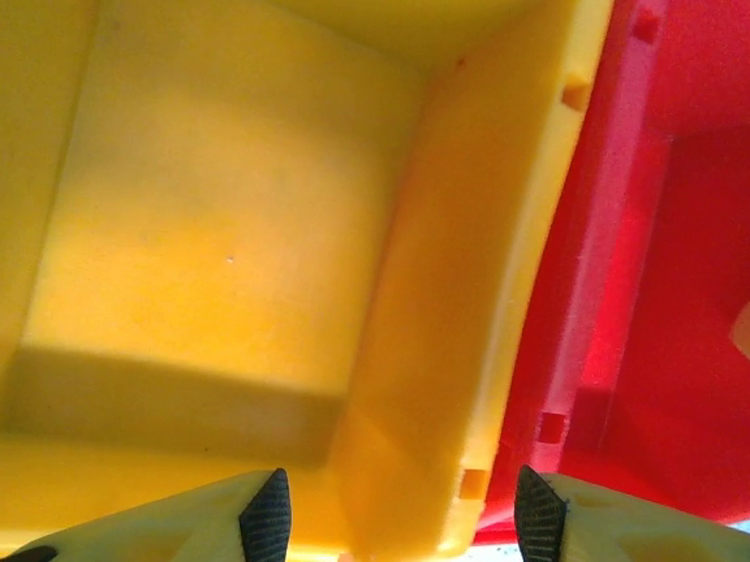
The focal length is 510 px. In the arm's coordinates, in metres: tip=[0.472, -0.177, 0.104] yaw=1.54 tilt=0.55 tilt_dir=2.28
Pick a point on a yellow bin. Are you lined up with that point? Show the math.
Yellow bin: pixel (215, 234)
Where the gripper would land: (299, 387)
Gap right in the picture ≈ -0.026 m
Gap up in the picture ≈ 0.050 m
Picture right, in the arm's axes = (cos(yaw), sin(yaw)) = (cos(1.54), sin(1.54)) = (0.031, 1.000)
Picture up, in the arm's axes = (-sin(yaw), cos(yaw)) = (-1.000, 0.031)
Move = gap right × picture right + gap up × picture up = -0.026 × (0.031, 1.000) + 0.050 × (-1.000, 0.031) = (-0.051, -0.024) m
Target = tip + move = (0.472, -0.177) + (-0.051, -0.024) = (0.421, -0.201) m
Length of the move = √((-0.051)² + (-0.024)²) = 0.056 m
Lined up (within 0.02 m)? 0.056 ≥ 0.02, so no
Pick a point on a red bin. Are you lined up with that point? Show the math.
Red bin: pixel (710, 234)
Where the gripper would land: (299, 387)
Gap right in the picture ≈ 0.149 m
Gap up in the picture ≈ 0.053 m
Picture right, in the arm's axes = (cos(yaw), sin(yaw)) = (cos(1.54), sin(1.54)) = (0.031, 1.000)
Picture up, in the arm's axes = (-sin(yaw), cos(yaw)) = (-1.000, 0.031)
Move = gap right × picture right + gap up × picture up = 0.149 × (0.031, 1.000) + 0.053 × (-1.000, 0.031) = (-0.048, 0.151) m
Target = tip + move = (0.472, -0.177) + (-0.048, 0.151) = (0.424, -0.026) m
Length of the move = √((-0.048)² + 0.151²) = 0.158 m
Lined up (within 0.02 m)? 0.158 ≥ 0.02, so no
